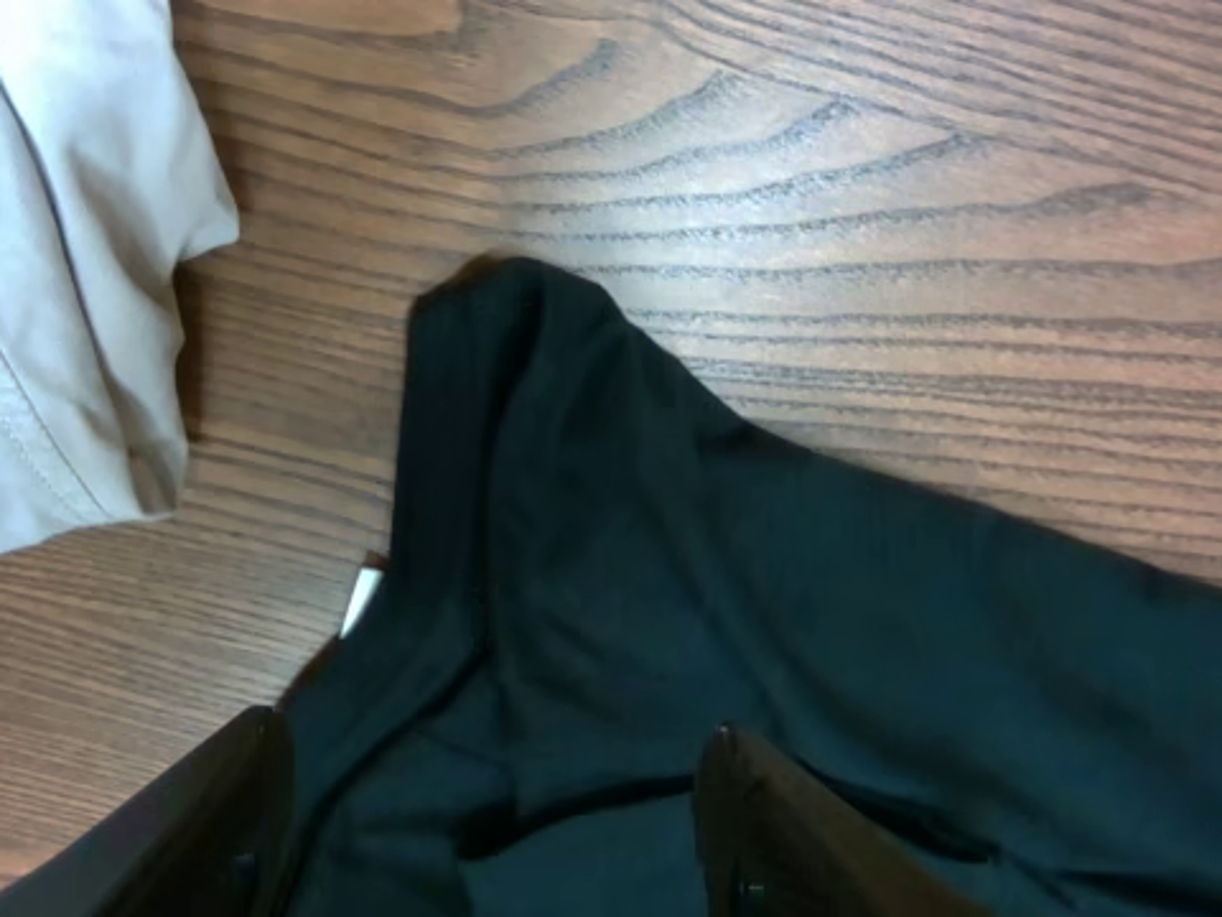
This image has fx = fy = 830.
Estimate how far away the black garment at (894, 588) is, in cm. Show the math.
Real size ~ 24.6 cm
Edges: (383, 588), (1207, 588)
Size in the image = 1207 - 383 = 824 px
Distance from the camera = focal length * real size / size in the image = 830 * 24.6 / 824 = 24.8 cm
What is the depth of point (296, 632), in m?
0.253
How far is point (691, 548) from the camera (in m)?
0.241
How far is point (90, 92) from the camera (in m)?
0.169
